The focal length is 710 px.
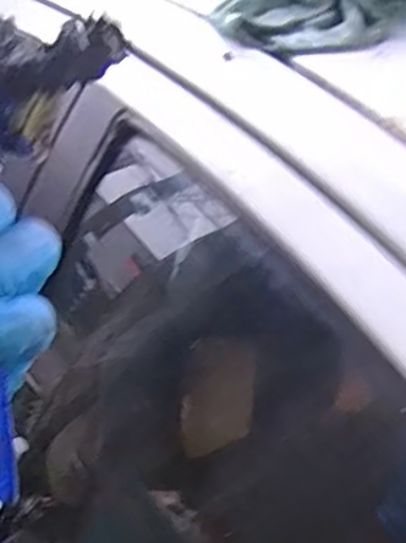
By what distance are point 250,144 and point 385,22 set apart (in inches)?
8.04

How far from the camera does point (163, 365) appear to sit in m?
2.380

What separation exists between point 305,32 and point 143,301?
188.8 centimetres

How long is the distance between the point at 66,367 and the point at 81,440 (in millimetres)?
257

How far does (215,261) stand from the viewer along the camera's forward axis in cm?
242.9

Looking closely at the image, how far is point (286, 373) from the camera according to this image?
70.92 inches

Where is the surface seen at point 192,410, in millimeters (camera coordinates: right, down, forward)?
(-13, 167, 839)

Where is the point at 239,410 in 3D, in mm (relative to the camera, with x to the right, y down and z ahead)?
(42, 167, 841)

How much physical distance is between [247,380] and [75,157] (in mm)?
351

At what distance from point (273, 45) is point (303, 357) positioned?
1.251 meters

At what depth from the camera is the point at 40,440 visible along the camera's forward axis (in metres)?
2.382

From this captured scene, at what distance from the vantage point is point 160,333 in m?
2.422

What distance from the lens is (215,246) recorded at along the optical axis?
2.427 m

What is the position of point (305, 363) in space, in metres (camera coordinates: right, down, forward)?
(0.249, 0.230, 1.750)

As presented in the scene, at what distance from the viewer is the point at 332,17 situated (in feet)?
1.992

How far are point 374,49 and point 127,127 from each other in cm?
20.8

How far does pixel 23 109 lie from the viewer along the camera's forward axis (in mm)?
251

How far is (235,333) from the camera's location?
2.463 metres
